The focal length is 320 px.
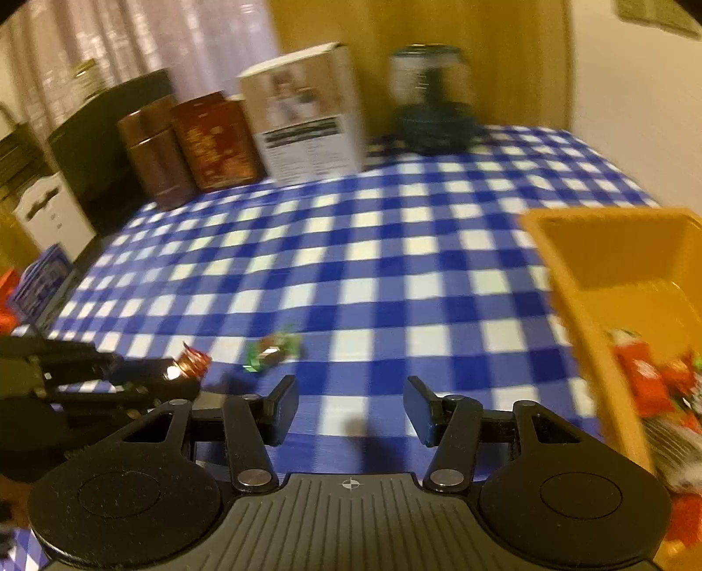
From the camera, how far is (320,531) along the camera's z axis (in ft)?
0.14

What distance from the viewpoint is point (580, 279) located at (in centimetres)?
21.5

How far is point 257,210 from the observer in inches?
16.75

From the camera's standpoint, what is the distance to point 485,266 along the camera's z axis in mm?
265

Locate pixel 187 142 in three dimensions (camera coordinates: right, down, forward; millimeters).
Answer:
(-263, -264, 441)

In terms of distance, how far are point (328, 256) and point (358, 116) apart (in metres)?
0.27

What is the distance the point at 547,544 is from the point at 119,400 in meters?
0.18

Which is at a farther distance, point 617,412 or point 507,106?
point 507,106

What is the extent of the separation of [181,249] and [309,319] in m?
0.25

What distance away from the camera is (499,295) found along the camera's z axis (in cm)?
24.0

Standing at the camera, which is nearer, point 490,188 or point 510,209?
point 510,209

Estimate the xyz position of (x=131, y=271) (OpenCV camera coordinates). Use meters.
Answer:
(-0.309, -0.047, 0.393)

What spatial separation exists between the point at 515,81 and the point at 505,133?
0.11m

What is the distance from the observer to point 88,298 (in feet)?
1.22

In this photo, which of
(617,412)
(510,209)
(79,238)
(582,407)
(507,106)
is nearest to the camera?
(617,412)

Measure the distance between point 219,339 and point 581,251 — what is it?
30.6 centimetres

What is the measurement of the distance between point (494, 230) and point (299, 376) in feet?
0.74

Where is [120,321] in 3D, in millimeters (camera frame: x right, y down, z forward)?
(-268, 20, 319)

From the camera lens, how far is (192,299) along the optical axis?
31.8 centimetres

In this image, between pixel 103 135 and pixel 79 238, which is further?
pixel 79 238

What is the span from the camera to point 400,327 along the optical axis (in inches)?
9.46

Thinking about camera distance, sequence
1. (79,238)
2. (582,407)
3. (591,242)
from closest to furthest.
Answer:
(582,407)
(591,242)
(79,238)

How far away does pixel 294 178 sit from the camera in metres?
0.45
